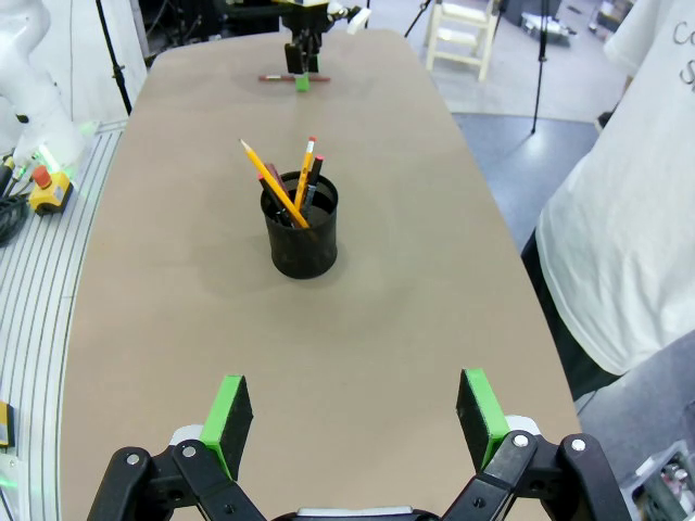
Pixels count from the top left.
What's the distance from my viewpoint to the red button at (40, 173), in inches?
approximately 24.3 inches

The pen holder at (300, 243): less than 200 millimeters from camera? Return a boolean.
false

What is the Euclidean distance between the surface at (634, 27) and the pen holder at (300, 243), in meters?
approximately 0.594 meters

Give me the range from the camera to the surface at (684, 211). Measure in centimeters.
approximately 33.7 centimeters

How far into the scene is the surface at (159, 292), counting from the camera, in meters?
approximately 0.453 meters

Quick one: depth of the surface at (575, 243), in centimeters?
approximately 54.4 centimeters

